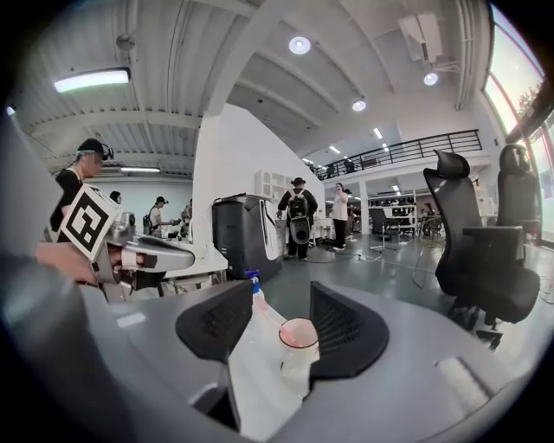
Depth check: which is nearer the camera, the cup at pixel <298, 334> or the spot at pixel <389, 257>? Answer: The cup at pixel <298, 334>.
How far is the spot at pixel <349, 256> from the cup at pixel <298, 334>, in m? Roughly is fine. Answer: Just about 2.57 metres.
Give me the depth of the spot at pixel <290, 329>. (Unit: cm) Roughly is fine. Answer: The camera is 20 centimetres from the spot at pixel <290, 329>.
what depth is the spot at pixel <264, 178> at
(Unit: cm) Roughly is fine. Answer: Around 280 centimetres.
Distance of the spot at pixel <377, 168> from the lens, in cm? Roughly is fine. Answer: 434 centimetres from the camera.
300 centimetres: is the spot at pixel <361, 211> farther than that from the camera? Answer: Yes
